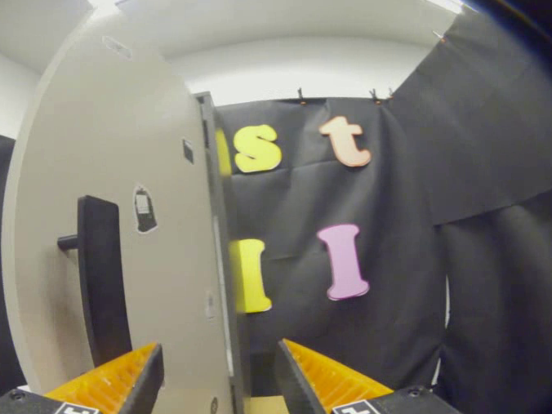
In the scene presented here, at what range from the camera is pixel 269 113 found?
1.167 meters

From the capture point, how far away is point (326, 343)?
0.868m

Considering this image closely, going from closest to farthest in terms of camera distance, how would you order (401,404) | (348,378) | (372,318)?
(401,404) < (348,378) < (372,318)

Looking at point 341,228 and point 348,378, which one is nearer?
point 348,378

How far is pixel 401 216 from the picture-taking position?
98.3 cm

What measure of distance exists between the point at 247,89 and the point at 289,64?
1.098 ft

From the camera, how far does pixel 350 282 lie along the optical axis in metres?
0.908

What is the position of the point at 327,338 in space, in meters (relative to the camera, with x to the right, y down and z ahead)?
(0.224, 0.545, 0.872)

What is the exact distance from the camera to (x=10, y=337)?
1.548 feet

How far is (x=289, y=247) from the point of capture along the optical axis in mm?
975

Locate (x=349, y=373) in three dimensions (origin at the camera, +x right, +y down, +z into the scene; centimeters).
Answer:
(4.1, 8.7, 10.0)

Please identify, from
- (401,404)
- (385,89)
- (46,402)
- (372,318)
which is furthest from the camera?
(385,89)

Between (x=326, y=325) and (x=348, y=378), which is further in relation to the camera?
(x=326, y=325)

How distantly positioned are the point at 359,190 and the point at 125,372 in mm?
1033

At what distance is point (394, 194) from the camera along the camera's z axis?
1.011m

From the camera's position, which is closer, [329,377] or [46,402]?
[46,402]

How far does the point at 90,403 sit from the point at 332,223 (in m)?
0.982

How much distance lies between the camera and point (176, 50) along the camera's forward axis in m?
1.413

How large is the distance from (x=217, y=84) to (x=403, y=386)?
6.176 feet

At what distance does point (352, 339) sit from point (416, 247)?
47.4cm

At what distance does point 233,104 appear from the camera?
1.207m

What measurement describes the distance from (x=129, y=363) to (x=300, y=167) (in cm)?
102.8

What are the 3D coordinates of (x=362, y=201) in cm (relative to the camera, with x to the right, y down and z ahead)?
(34.5, -3.4, 100.3)
